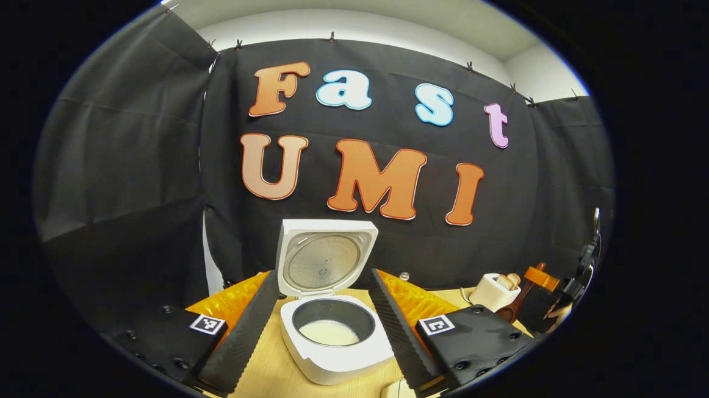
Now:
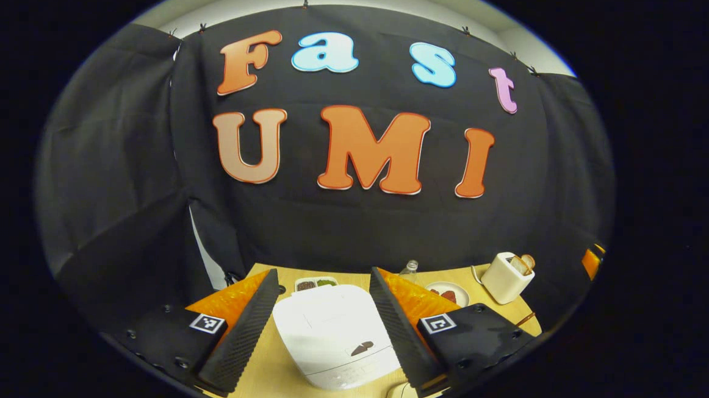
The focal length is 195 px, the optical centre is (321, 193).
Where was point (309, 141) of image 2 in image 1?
[324, 167]
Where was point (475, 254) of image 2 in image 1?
[463, 278]
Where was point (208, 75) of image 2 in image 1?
[240, 94]
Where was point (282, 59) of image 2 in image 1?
[308, 91]
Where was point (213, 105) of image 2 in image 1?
[243, 123]
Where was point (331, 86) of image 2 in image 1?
[346, 121]
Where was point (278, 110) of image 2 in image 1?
[301, 138]
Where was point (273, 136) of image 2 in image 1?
[294, 160]
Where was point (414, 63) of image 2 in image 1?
[418, 103]
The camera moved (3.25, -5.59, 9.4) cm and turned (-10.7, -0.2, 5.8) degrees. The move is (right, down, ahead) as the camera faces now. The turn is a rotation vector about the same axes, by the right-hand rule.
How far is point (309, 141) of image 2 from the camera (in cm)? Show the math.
Same point in image 1: (324, 167)
Lens distortion: too large to triangulate
Estimated depth ≈ 58.6 cm
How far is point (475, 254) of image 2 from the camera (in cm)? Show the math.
Same point in image 1: (463, 278)
Lens distortion: too large to triangulate
Estimated depth ≈ 65.9 cm
